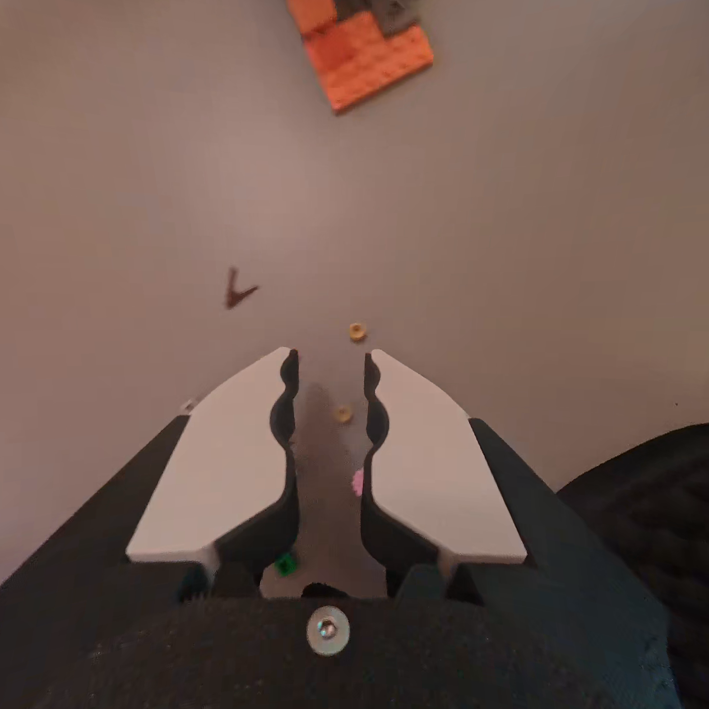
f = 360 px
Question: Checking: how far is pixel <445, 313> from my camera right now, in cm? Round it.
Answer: 17 cm

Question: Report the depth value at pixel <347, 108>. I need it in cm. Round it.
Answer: 17 cm

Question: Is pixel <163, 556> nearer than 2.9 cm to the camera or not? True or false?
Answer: false

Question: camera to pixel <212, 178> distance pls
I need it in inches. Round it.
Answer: 7 in

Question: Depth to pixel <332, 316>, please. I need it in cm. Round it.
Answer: 17 cm

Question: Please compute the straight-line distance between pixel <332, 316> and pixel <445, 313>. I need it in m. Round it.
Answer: 0.05 m

